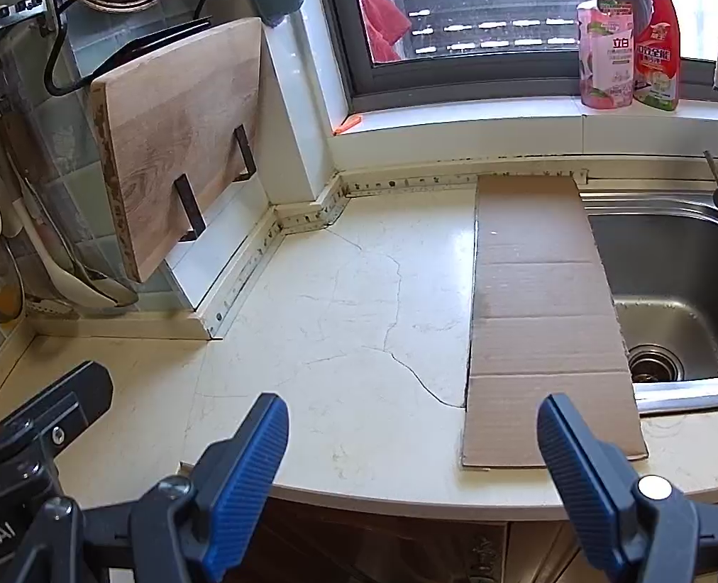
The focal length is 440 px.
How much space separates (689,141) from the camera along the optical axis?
21.86 inches

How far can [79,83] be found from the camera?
0.346 metres

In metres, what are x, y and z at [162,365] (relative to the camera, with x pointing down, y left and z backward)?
(0.102, 0.275, -0.556)

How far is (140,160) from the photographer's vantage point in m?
0.371

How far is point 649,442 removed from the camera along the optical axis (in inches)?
12.04

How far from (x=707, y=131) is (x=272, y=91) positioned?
2.402 ft

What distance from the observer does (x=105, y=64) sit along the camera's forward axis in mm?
345

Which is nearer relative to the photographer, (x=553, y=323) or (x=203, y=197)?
(x=553, y=323)

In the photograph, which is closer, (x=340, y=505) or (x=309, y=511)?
(x=340, y=505)

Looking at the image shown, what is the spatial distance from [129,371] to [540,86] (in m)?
0.836

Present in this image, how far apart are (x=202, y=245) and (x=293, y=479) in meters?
0.344

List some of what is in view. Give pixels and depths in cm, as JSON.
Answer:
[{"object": "cutting board", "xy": [177, 145], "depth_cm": 42.5}]

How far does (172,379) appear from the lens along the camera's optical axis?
1.742 ft

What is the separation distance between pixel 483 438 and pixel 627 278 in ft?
1.582

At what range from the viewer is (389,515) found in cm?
39.1

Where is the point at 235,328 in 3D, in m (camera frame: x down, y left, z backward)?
(0.051, 0.169, -0.576)

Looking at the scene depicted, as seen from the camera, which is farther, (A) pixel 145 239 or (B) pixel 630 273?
(B) pixel 630 273

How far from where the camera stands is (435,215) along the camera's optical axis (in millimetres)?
667
